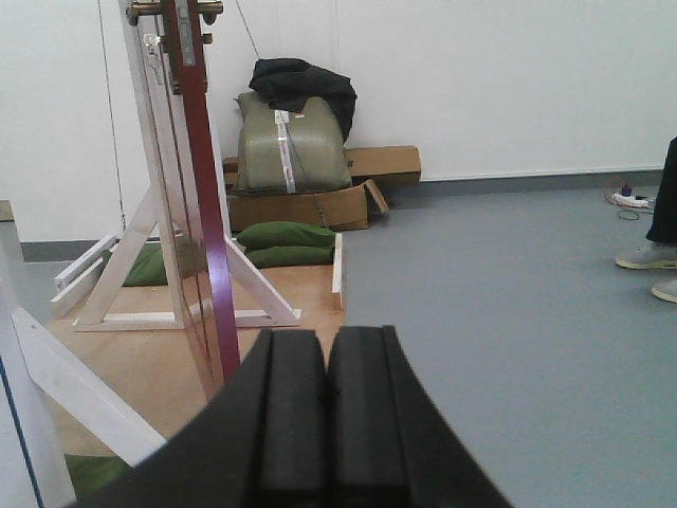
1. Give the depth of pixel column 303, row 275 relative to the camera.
233.2 cm
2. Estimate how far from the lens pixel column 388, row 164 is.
302.9 cm
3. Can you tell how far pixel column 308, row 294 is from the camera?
215.0 cm
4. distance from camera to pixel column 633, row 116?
315.8 cm
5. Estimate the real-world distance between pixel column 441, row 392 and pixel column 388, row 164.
171.9 cm
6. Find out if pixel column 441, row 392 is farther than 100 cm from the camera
yes
